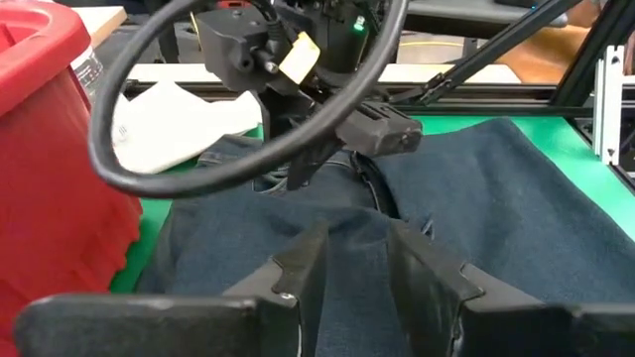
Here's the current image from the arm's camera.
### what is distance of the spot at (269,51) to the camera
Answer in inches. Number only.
6.7

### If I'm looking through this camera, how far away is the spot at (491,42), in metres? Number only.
0.409

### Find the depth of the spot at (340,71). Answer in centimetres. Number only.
21.2

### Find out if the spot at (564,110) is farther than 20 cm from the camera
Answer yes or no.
Yes.

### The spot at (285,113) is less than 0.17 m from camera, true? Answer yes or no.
No.

